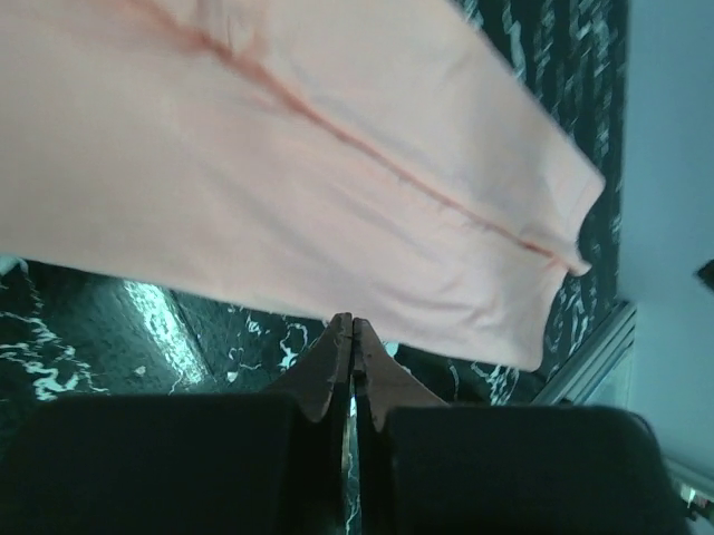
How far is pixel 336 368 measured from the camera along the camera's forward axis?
0.316ft

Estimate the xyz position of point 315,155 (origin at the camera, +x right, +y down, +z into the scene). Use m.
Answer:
(-0.024, -0.065, 0.241)

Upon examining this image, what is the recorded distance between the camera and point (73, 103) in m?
0.167

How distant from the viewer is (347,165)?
256 millimetres

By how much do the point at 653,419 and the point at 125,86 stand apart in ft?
2.886

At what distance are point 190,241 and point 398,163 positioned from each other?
0.141 meters

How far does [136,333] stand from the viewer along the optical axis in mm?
202

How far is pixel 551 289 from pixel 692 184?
0.231m

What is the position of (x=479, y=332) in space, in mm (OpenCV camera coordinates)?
(107, 54, 386)

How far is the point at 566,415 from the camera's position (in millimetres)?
33

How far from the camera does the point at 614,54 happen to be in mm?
436

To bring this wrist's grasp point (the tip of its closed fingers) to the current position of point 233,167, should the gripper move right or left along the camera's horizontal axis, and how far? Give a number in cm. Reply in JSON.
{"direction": "left", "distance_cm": 6.0}

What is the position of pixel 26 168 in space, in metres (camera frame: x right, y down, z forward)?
(-0.126, -0.039, 0.162)

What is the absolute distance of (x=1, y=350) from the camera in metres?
0.170

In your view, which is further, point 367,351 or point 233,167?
point 233,167

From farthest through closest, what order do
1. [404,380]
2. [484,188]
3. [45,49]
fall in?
[484,188], [45,49], [404,380]

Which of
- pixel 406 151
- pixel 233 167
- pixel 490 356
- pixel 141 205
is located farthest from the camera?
pixel 490 356

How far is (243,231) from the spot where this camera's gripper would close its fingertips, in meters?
0.103

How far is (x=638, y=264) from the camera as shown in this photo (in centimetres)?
61.3

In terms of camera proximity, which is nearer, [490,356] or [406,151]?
[406,151]

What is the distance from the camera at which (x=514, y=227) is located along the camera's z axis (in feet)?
1.274

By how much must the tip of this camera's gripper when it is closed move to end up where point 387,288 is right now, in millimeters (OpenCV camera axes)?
(22, -8, 150)

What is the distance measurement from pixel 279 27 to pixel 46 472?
0.744 ft

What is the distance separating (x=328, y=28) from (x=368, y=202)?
99 millimetres

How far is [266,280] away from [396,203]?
0.103 meters

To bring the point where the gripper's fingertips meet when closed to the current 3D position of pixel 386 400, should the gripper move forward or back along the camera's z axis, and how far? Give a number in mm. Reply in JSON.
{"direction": "back", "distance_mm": 71}

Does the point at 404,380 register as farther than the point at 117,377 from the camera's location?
No
